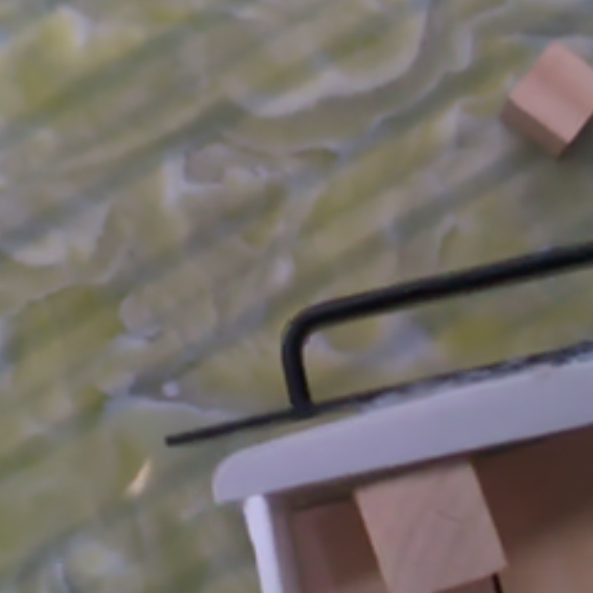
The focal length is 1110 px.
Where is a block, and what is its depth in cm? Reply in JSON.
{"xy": [424, 505], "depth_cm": 30.0}
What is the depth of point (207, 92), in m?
0.469
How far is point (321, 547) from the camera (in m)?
0.327
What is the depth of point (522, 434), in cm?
29.7
